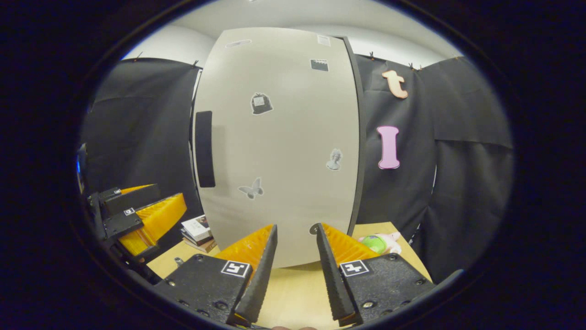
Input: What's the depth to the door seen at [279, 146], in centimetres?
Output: 28.8
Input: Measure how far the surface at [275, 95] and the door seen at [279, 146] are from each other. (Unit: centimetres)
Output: 12.4
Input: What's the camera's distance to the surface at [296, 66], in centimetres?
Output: 26.5
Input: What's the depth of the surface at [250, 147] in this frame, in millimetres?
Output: 272
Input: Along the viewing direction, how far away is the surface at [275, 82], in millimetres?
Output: 262
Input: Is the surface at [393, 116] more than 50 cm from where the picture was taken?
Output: Yes.
